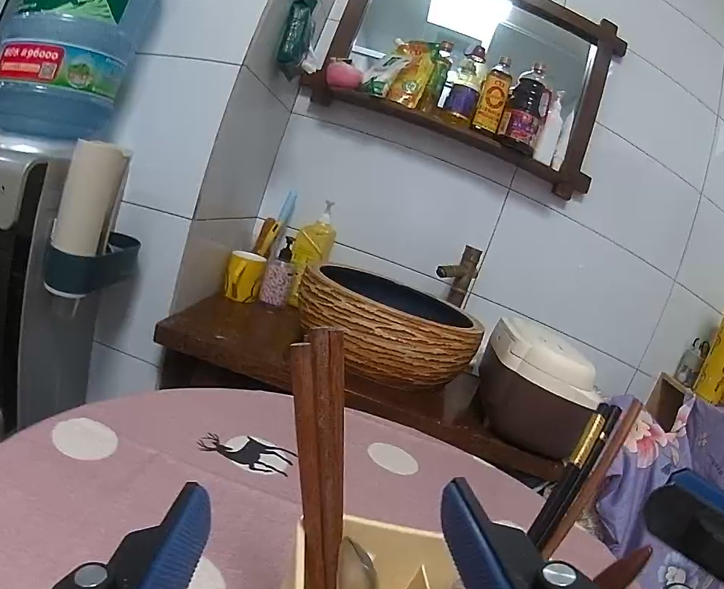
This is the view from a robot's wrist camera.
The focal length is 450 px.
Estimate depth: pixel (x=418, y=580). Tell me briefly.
That's 7.5 inches.
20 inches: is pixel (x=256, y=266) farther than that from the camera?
yes
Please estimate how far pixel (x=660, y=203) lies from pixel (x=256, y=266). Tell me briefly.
45.2 inches
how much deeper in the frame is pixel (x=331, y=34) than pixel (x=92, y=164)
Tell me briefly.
Pixel (x=331, y=34) is 20.6 inches farther back.
